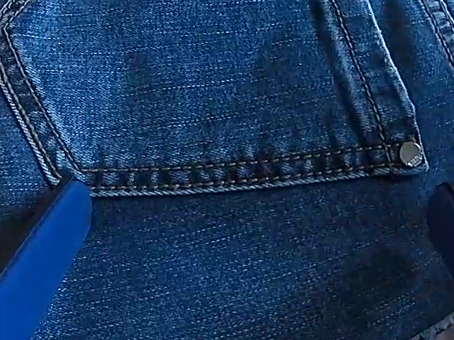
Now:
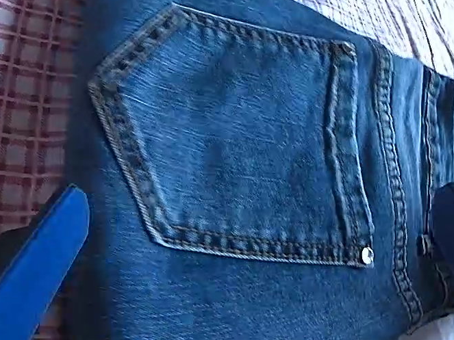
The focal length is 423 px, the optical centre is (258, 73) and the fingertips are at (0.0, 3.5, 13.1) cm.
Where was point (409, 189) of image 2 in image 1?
out of view
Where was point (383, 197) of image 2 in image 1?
[432, 61]
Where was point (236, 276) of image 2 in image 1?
[179, 219]
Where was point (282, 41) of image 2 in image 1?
out of view
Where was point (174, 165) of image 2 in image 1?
[84, 96]
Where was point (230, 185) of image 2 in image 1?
[163, 101]
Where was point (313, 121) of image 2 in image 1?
out of view
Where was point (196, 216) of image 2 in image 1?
[117, 151]
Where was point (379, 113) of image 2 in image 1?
out of view
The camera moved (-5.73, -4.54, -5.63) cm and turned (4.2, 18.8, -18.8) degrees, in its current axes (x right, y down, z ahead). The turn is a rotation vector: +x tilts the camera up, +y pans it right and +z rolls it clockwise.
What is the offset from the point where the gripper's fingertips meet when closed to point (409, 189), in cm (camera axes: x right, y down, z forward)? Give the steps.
Match in image 1: out of view, so can't triangulate
Depth by eye ≈ 23.1 cm
Right of the camera ≈ 8.9 cm
Down from the camera ≈ 6.9 cm
From the fingertips = (right, down, depth) − fingertips = (8.9, 6.9, 23.1) − (0.0, 3.5, 13.1) = (8.9, 3.4, 10.0) cm
Would the fingertips close on that exact spot? no
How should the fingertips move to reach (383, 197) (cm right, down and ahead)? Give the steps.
Match in image 1: (432, 61)
Lens distortion: large, but it has little effect on this depth
Corrected for the turn = (432, 61) rotated by (-4.2, -18.8, 18.8) degrees = (277, 123)
Disparity in x = 277 − 383 = -106 px
Pixels from centre = 277 − 258 = 19 px
Depth = (focal length × move right − pixels from centre × move ahead) / disparity = (423 × (-5.73) − 19 × (-5.63)) / (-106) = (-2423.79 − (-106.97)) / (-106) = -2316.82 / (-106) = 21.9 cm
Right of the camera ≈ 6.8 cm
Down from the camera ≈ 6.8 cm
From the fingertips = (right, down, depth) − fingertips = (6.8, 6.8, 21.9) − (0.0, 3.5, 13.1) = (6.8, 3.3, 8.8) cm
Would the fingertips close on that exact spot? no
